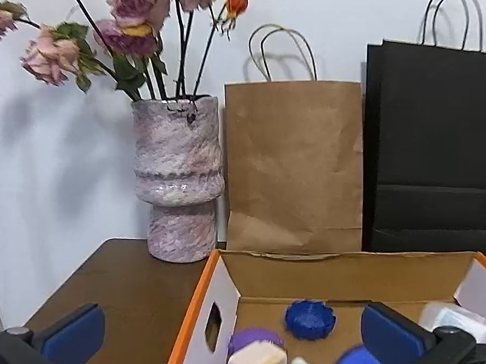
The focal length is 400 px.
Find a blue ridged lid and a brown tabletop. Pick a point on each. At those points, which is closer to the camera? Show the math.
Blue ridged lid: at (310, 318), depth ≈ 41.1 cm
Brown tabletop: at (128, 295), depth ≈ 51.2 cm
Comparison: 41.1 < 51.2
Closer to the camera: blue ridged lid
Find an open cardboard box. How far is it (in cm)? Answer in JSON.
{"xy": [344, 278], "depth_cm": 46.8}
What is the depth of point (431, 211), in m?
0.535
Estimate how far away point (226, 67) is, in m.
0.622
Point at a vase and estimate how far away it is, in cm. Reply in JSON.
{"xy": [179, 181], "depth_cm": 55.3}
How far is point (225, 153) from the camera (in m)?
0.641
